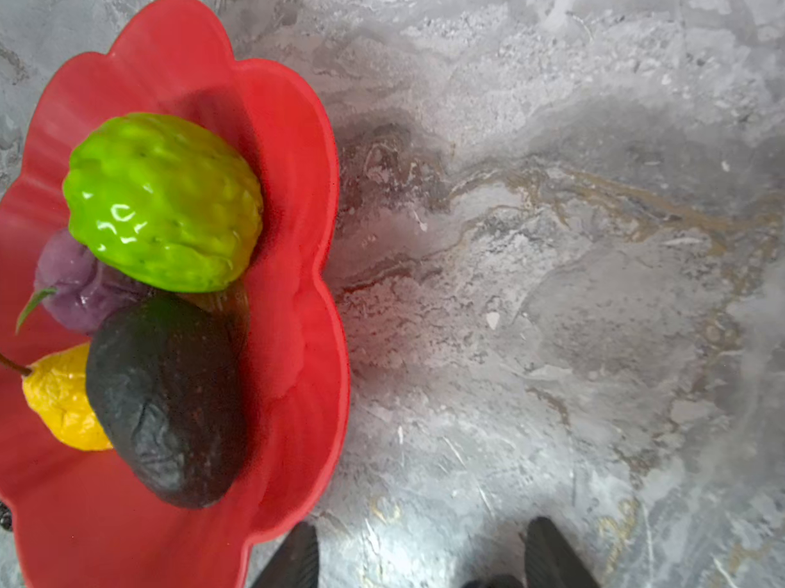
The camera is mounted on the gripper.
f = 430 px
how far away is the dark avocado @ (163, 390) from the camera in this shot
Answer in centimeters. It's about 17.3 cm away.
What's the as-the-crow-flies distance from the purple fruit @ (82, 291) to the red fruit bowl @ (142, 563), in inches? Around 4.7 in.
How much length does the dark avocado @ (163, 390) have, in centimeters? Around 8.6 cm, longest side.
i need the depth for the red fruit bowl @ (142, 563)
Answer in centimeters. The camera is 19.0 cm from the red fruit bowl @ (142, 563).
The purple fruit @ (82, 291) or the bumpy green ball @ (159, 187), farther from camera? Probably the purple fruit.
